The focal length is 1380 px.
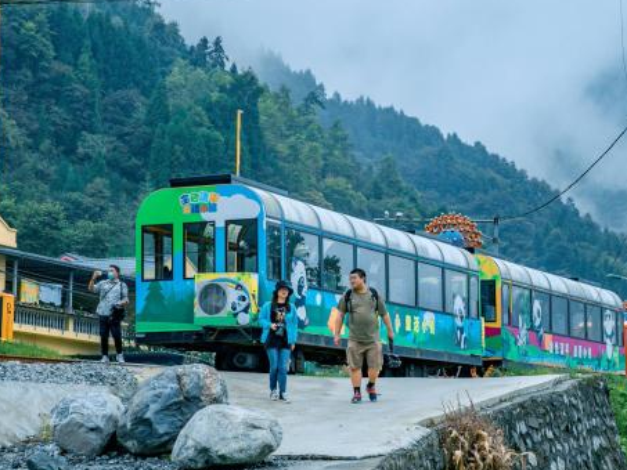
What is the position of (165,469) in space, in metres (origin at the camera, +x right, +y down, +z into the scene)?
(-1.17, 1.85, 10.81)

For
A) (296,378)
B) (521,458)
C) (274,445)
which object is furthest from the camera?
(296,378)

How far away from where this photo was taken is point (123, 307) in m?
21.1

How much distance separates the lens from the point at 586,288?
1618 inches

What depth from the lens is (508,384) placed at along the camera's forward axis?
55.7 ft

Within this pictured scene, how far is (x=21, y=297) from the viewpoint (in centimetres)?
5334

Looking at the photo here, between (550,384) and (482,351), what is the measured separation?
14.0 meters

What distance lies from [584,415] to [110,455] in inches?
329

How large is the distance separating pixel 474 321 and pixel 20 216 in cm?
4886

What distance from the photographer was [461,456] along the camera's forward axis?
11.8m

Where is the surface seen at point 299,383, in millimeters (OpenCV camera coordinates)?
(-192, 2061, 19057)

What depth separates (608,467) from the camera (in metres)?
19.1

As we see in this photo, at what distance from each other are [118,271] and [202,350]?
3.14 metres

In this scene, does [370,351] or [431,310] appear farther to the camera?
[431,310]

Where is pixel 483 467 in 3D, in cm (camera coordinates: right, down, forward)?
(147, 201, 1190)

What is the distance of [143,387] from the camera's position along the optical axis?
1164cm

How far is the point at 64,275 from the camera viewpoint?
53773 mm

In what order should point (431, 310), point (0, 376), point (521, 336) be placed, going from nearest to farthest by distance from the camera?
point (0, 376) → point (431, 310) → point (521, 336)

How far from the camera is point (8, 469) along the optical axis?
37.3 feet

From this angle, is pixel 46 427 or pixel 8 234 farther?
pixel 8 234

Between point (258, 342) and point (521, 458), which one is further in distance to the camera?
point (258, 342)

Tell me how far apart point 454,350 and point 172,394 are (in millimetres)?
18852

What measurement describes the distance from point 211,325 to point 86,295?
33.4m
